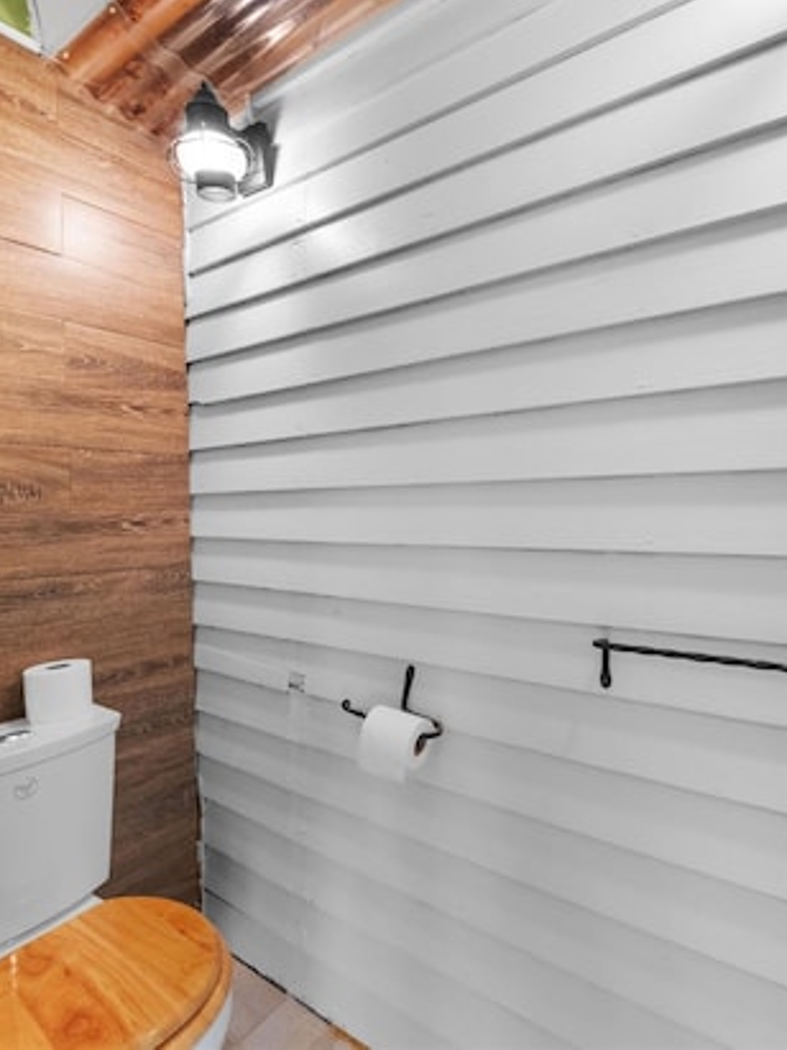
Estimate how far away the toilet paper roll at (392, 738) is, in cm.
142.6
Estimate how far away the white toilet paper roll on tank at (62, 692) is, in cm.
154.9
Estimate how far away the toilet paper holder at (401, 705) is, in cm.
151.3
